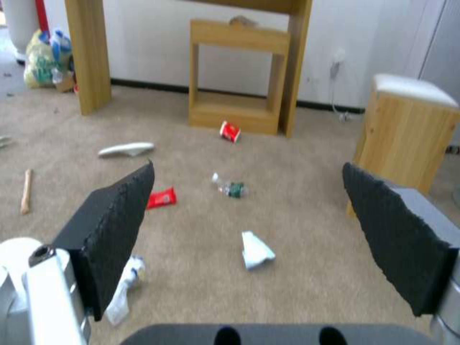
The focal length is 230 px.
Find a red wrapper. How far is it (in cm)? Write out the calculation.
Pixel: (230, 132)
Opposite edges: (221, 127), (239, 136)
Size in the image = sqrt((239 - 221)^2 + (136 - 127)^2) = 20 px
True size: about 11.8 cm
Depth = focal length * true size / size in the image = 230 * 11.8 / 20 = 135.7 cm
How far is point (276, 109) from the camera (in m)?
1.50
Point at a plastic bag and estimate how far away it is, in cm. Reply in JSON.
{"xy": [47, 53], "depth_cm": 175.3}
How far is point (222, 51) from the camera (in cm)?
196.8
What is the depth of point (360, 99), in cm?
210.5
